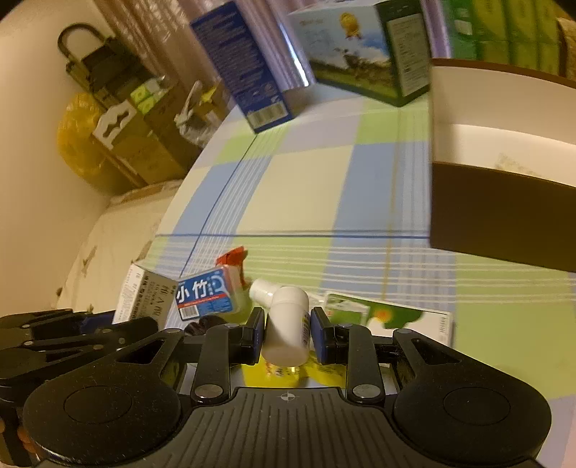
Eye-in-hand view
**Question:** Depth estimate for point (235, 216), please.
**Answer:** Around 41.4 cm.

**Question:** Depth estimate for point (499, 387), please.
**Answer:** Around 4.7 cm.

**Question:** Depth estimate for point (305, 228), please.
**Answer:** Around 34.6 cm.

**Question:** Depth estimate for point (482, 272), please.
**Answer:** Around 22.2 cm.

